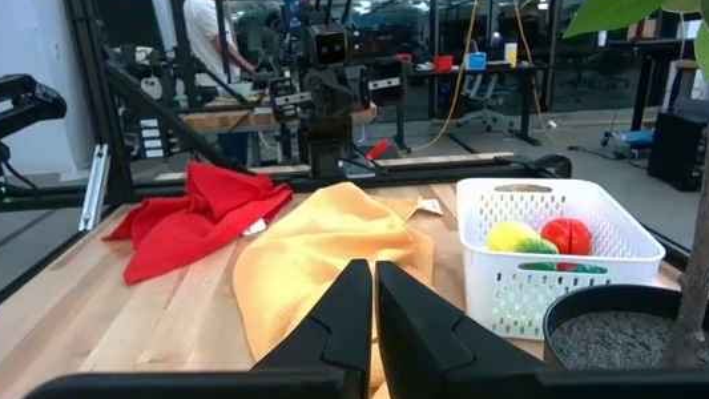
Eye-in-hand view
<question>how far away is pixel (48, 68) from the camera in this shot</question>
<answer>Looks like 3.21 metres.</answer>
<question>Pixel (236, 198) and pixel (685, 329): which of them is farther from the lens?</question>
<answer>It would be pixel (236, 198).</answer>
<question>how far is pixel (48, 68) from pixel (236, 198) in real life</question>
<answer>Somewhere around 3.49 metres.</answer>
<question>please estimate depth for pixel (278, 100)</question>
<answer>About 0.57 metres.</answer>
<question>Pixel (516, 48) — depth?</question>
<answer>3.70 metres.</answer>
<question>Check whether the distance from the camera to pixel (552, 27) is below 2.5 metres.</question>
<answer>no</answer>
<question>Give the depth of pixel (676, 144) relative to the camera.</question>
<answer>About 3.15 metres from the camera.</answer>
